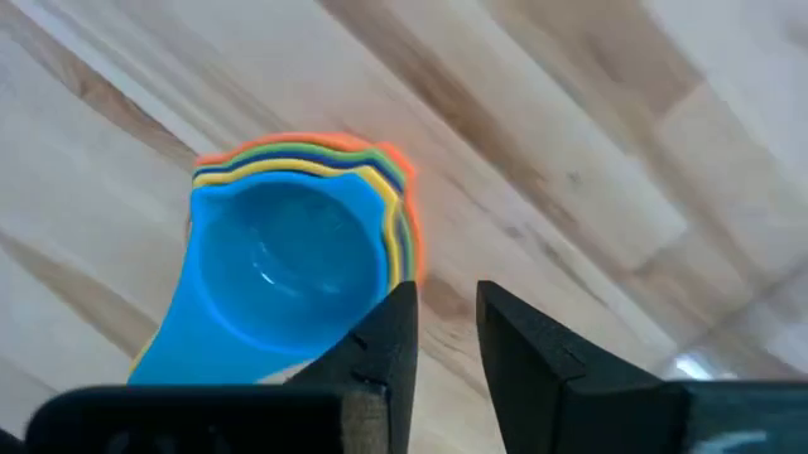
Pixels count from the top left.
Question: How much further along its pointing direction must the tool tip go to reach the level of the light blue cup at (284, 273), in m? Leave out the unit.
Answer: 0.045

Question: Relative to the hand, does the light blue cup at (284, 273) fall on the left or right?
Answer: left

